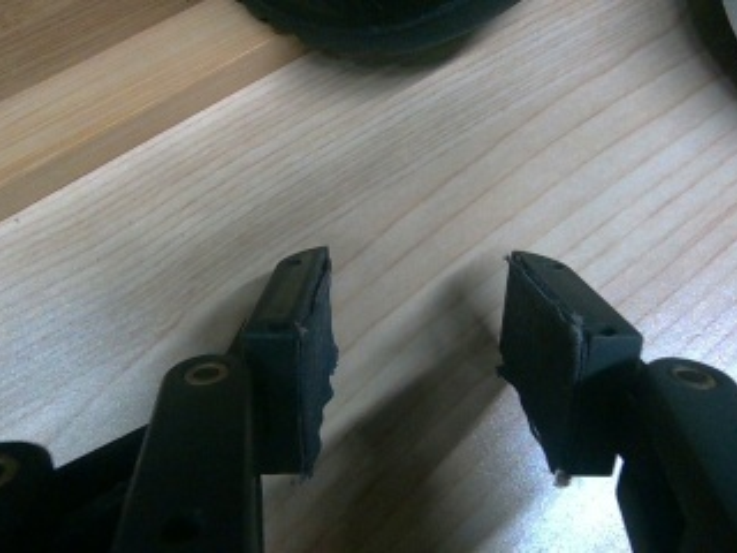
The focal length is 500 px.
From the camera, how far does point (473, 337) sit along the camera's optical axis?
0.113m

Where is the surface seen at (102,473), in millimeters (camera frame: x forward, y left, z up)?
(64, 34, -25)

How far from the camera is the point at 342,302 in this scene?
0.376 ft

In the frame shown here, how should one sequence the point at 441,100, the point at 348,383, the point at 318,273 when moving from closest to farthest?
the point at 318,273, the point at 348,383, the point at 441,100

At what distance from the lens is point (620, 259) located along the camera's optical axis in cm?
11.9

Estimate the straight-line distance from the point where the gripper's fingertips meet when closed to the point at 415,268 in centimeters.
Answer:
1.0

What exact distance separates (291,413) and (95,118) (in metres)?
0.088

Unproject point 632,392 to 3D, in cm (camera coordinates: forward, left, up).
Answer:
(7.0, -3.7, -1.6)

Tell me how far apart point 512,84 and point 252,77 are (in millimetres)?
69

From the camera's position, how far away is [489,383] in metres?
0.110

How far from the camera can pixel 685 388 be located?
0.064 m

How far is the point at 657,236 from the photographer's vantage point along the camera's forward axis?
12.1 cm

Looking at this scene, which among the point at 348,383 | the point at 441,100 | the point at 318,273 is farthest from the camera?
the point at 441,100

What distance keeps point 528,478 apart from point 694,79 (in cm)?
11.6

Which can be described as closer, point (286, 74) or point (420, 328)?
point (420, 328)

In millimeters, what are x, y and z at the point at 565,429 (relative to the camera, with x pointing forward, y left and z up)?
(74, -29, -23)

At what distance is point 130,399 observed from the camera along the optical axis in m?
0.107

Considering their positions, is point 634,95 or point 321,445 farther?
point 634,95

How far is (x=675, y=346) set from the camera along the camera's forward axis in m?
0.113

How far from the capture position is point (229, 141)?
5.00 inches

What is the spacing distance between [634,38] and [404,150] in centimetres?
7.6

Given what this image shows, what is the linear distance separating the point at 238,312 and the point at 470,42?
96 millimetres

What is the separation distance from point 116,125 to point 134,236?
1.02 inches

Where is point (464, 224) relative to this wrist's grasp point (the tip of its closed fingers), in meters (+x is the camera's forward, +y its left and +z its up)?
(0.008, -0.013, 0.020)

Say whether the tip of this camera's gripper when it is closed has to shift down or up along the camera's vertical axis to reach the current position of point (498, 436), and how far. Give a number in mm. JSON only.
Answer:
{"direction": "down", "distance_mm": 27}

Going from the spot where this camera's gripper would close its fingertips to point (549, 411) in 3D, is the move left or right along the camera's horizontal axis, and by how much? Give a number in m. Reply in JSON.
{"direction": "right", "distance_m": 0.018}
